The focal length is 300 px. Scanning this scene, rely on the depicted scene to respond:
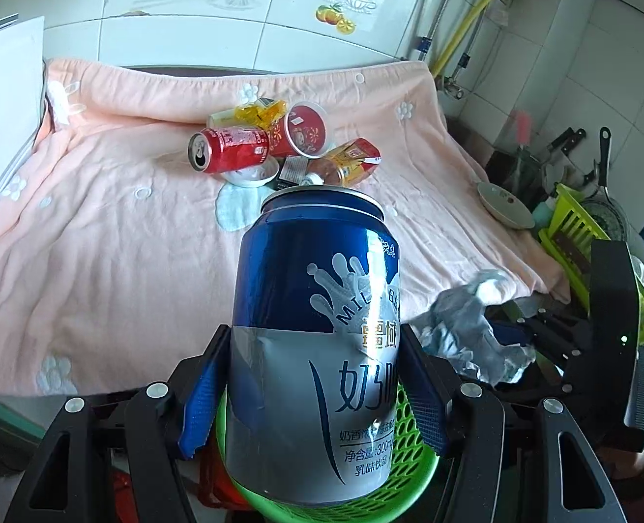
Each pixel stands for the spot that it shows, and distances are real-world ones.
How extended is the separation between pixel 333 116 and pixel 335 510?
0.71 metres

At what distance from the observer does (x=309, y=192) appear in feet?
0.35

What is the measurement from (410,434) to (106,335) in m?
0.38

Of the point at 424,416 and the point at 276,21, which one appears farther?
the point at 276,21

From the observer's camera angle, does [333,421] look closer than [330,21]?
Yes

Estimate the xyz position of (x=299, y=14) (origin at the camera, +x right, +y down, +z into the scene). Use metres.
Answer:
(-0.043, -0.494, 0.457)

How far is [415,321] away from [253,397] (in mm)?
283

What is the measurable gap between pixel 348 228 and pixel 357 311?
2.7cm

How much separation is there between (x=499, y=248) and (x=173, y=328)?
0.57 m

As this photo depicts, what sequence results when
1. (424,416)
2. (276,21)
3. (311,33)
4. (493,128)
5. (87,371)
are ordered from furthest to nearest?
(493,128) > (311,33) > (276,21) > (87,371) > (424,416)

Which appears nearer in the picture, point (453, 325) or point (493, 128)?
point (453, 325)

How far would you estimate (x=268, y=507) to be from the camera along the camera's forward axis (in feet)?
0.70

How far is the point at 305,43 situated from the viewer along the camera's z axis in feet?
1.69

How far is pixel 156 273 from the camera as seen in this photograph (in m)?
0.28

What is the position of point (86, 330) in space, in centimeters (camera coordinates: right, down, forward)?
(-20.8, 6.3, 20.4)

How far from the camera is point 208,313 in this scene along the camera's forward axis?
26.5 centimetres

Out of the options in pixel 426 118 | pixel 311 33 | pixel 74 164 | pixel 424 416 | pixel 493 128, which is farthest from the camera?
pixel 493 128

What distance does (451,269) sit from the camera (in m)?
0.43

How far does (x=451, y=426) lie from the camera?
67mm

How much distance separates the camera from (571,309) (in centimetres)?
49.5

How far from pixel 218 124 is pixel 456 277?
0.45 m

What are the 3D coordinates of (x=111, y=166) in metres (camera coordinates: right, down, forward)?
(-0.318, -0.142, 0.363)

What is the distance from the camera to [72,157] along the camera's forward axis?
33.8 cm
